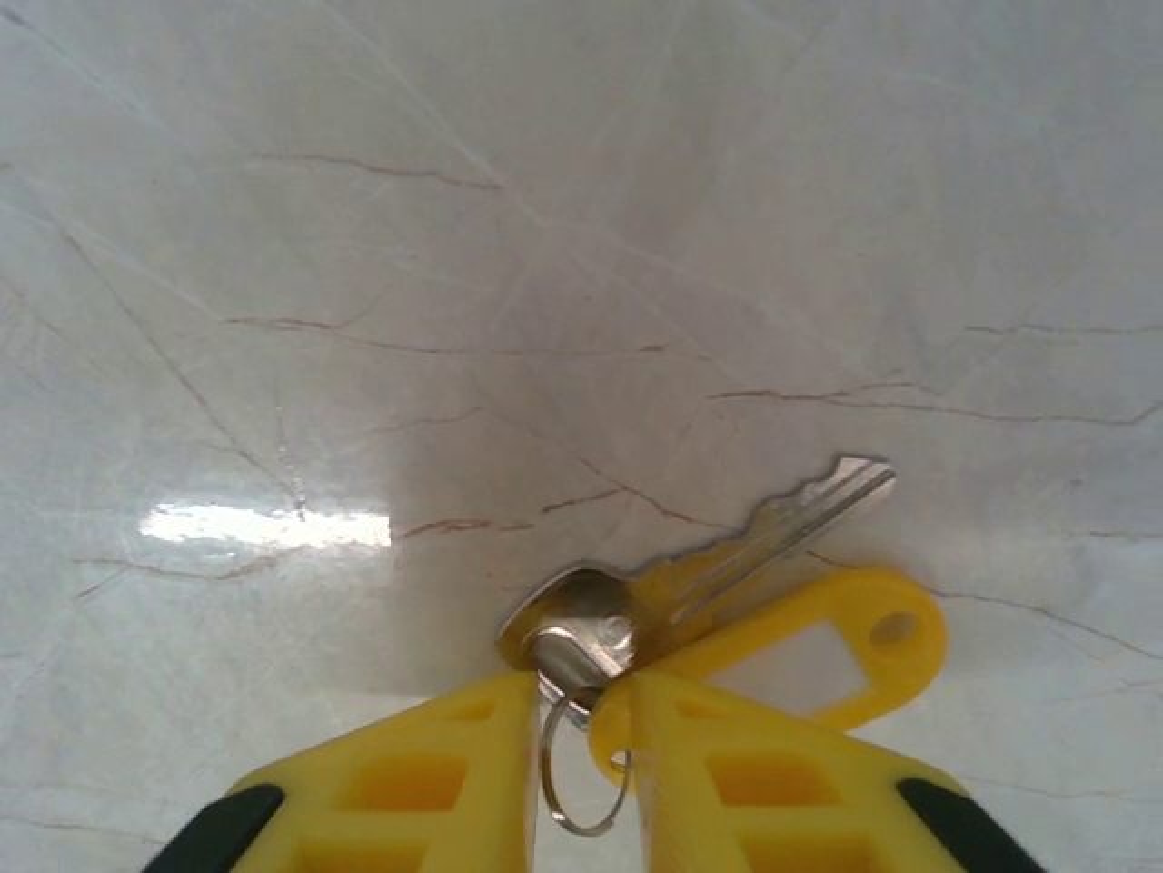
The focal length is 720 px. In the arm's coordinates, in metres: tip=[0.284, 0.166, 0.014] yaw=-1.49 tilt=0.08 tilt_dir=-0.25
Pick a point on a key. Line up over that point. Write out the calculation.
Key: at (600, 622)
Where the gripper would land: (583, 700)
Gap right in the picture ≈ 0.003 m
Gap up in the picture ≈ 0.011 m
Picture right, in the arm's axes = (cos(yaw), sin(yaw)) = (cos(-1.49), sin(-1.49)) = (0.081, -0.997)
Picture up, in the arm's axes = (-sin(yaw), cos(yaw)) = (0.997, 0.081)
Move = gap right * picture right + gap up * picture up = 0.003 * (0.081, -0.997) + 0.011 * (0.997, 0.081) = (0.011, -0.002) m
Goal = tip + move = (0.284, 0.166) + (0.011, -0.002) = (0.295, 0.164) m
Length of the move = sqrt(0.011^2 + (-0.002)^2) = 0.011 m
Lined up to begin with (within 0.02 m)? 0.011 < 0.02, so yes
